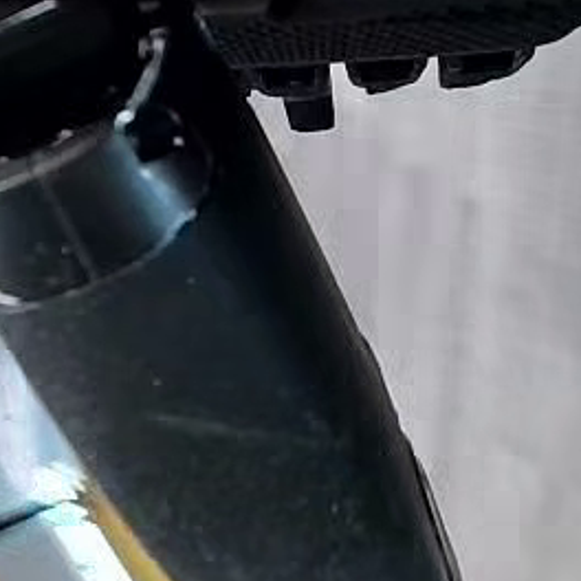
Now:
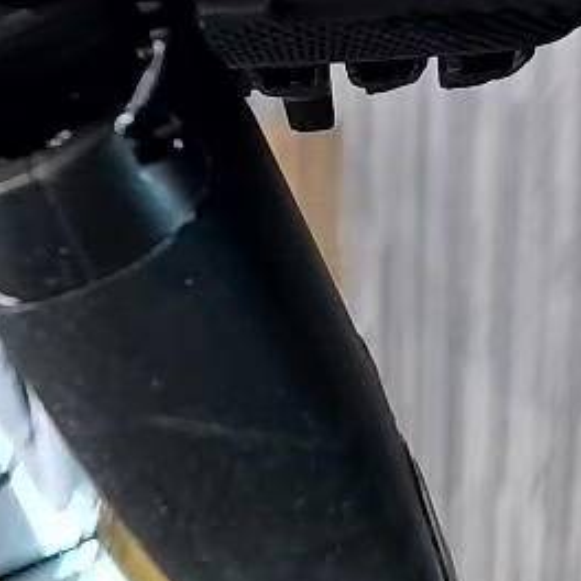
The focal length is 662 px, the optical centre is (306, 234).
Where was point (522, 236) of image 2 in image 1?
[434, 280]
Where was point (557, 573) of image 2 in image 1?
hidden
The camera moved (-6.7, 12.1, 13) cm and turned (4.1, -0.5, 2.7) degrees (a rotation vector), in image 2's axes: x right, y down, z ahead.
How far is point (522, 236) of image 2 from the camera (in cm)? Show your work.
Same point in image 1: (434, 280)
Lens distortion: small
With the camera's turn undone = (434, 280) rotated by (-4.1, 0.5, -2.7) degrees = (444, 322)
Shift in y = 322 - 236 = 86 px
Pixels from centre = 322 - 234 = 88 px
Depth = (focal length · move down - pixels from centre · move ahead) / shift = (662 · 12.1 - 88 · 13) / 86 = (8010.2 - 1144) / 86 = 6866.2 / 86 = 79.8 cm
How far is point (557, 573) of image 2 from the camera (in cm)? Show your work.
Same point in image 1: hidden, so can't triangulate
Depth ≈ 83.8 cm
